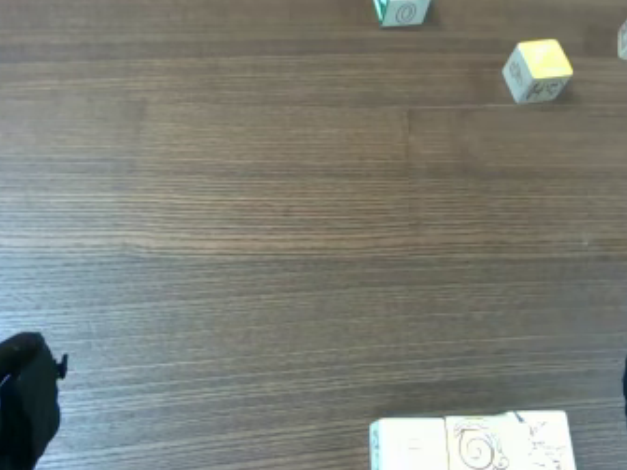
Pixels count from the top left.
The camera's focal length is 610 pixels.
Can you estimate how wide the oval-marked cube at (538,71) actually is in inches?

1.6 inches

